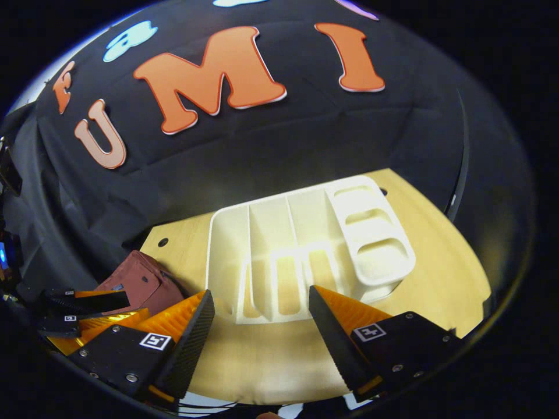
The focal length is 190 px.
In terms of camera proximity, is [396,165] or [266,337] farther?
[396,165]

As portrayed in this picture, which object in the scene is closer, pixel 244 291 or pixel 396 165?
pixel 244 291

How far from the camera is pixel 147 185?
22.30 inches

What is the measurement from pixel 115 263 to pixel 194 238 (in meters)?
0.494

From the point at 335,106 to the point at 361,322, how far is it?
55.8cm

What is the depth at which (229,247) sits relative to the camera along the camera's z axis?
42.6cm

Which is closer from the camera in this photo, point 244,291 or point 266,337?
point 266,337

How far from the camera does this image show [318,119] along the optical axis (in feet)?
1.582

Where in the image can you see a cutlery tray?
[297, 244]

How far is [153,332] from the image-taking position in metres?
0.063

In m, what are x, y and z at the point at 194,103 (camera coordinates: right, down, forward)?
(-0.205, -0.326, 0.398)

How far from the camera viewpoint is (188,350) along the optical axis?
62 millimetres

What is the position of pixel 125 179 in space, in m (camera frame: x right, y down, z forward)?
(-0.547, -0.145, 0.524)

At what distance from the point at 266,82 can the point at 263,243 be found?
1.504 ft

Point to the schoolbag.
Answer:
[137,282]

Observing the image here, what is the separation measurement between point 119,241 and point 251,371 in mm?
766

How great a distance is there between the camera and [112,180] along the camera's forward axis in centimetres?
51.8

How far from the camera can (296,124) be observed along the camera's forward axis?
0.489m

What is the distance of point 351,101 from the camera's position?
443 mm
